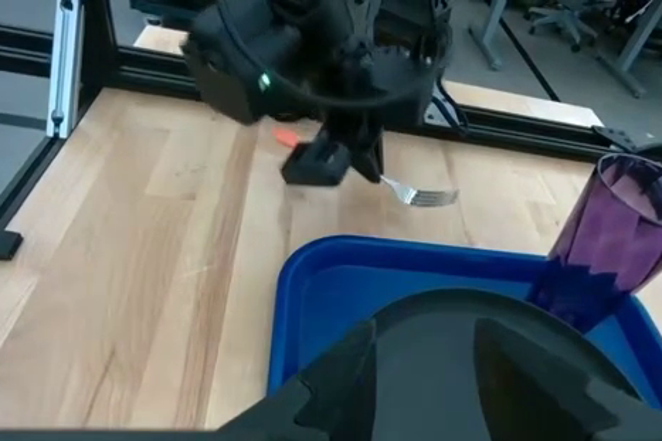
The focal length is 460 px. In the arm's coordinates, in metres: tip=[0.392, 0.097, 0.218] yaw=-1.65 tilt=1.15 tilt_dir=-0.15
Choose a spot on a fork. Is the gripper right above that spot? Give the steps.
Fork: at (425, 200)
Where the gripper would land: below the image
Gap right in the image ≈ 0.075 m
Gap up in the image ≈ 0.340 m
Image right, in the arm's axes = (cos(yaw), sin(yaw)) = (cos(-1.65), sin(-1.65)) = (-0.079, -0.997)
Image up, in the arm's axes = (-sin(yaw), cos(yaw)) = (0.997, -0.079)
Move = gap right × image right + gap up × image up = 0.075 × (-0.079, -0.997) + 0.340 × (0.997, -0.079) = (0.333, -0.102) m
Target = tip + move = (0.392, 0.097) + (0.333, -0.102) = (0.725, -0.005) m
Length of the move = √(0.333² + (-0.102)²) = 0.348 m
Lined up (within 0.02 m)? 0.348 ≥ 0.02, so no
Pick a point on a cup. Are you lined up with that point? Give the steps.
Cup: at (642, 217)
Where the gripper would land: below the image
Gap right in the image ≈ 0.178 m
Gap up in the image ≈ 0.169 m
Image right, in the arm's axes = (cos(yaw), sin(yaw)) = (cos(-1.65), sin(-1.65)) = (-0.079, -0.997)
Image up, in the arm's axes = (-sin(yaw), cos(yaw)) = (0.997, -0.079)
Move = gap right × image right + gap up × image up = 0.178 × (-0.079, -0.997) + 0.169 × (0.997, -0.079) = (0.154, -0.191) m
Target = tip + move = (0.392, 0.097) + (0.154, -0.191) = (0.546, -0.094) m
Length of the move = √(0.154² + (-0.191)²) = 0.245 m
Lined up (within 0.02 m)? 0.245 ≥ 0.02, so no
